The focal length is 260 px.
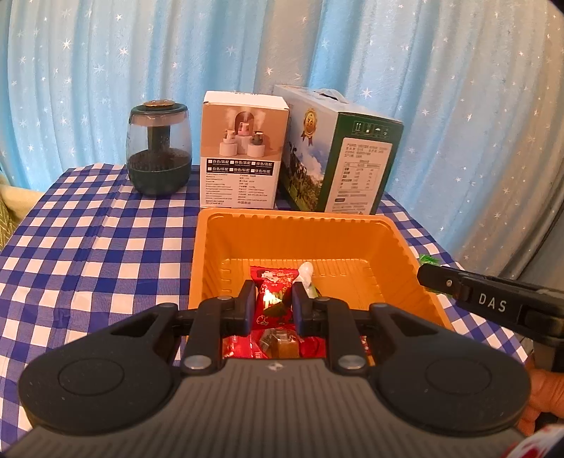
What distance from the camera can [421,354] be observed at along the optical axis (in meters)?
0.06

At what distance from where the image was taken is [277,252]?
355 mm

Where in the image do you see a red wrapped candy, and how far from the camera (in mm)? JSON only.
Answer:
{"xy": [270, 282], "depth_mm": 149}

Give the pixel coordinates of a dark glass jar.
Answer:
(159, 152)

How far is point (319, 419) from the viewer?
4.1 cm

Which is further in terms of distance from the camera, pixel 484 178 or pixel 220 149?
pixel 484 178

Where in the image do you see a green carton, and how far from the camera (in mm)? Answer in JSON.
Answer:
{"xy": [338, 155], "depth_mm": 351}

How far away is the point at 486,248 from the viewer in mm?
908

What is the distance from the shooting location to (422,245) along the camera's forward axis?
1.442 feet

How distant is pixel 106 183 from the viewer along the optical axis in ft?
1.51

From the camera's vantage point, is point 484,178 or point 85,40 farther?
point 484,178

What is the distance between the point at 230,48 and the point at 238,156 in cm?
41.7

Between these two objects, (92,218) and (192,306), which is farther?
(92,218)

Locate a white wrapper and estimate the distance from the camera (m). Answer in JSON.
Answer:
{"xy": [306, 273], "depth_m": 0.307}

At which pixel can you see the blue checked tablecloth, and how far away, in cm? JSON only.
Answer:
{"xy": [88, 254], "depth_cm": 30.5}

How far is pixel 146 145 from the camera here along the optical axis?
0.40m

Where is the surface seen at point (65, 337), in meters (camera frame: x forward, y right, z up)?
(0.203, -0.234, -0.128)

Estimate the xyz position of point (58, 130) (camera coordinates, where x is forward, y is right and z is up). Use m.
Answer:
(0.629, -0.738, 0.315)

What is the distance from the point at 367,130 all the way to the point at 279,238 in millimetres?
196

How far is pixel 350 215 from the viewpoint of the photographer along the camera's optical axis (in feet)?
1.17

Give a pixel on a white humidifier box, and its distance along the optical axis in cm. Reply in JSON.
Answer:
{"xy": [243, 152], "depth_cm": 40.4}

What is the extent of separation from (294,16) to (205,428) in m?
0.62

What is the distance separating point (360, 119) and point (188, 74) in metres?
0.49
